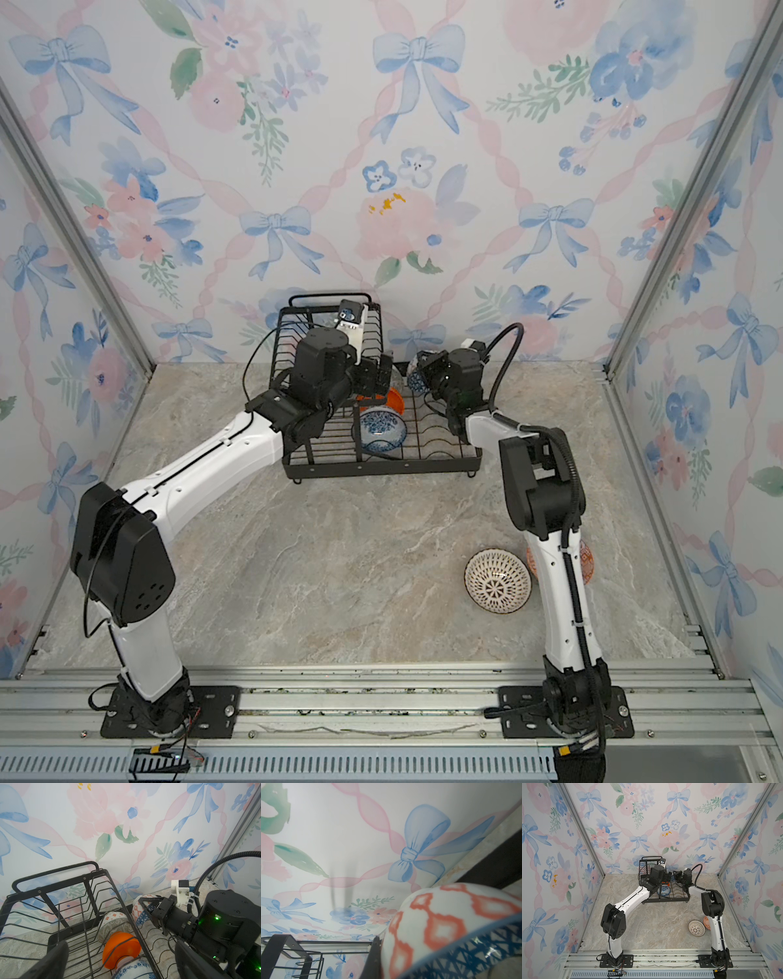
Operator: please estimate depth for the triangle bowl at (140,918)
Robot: 347 mm
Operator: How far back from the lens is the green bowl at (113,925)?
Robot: 302 mm
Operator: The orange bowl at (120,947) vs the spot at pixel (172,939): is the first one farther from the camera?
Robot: No
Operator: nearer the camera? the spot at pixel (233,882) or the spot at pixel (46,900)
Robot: The spot at pixel (46,900)
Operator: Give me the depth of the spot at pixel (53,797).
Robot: 233 mm
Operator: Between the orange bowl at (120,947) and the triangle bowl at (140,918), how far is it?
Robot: 104 mm
